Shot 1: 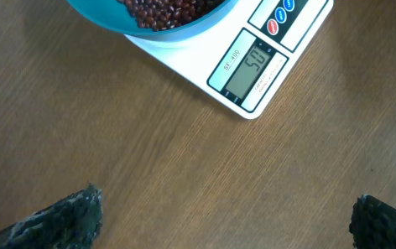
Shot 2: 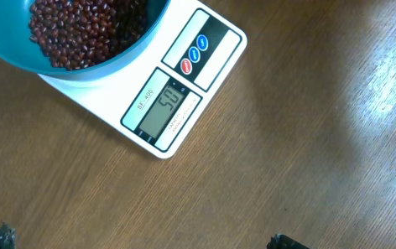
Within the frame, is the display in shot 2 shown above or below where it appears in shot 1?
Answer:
Below.
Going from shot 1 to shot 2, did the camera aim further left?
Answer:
No.
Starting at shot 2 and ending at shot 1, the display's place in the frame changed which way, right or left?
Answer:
Right.
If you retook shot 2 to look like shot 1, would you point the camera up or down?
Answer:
Down.
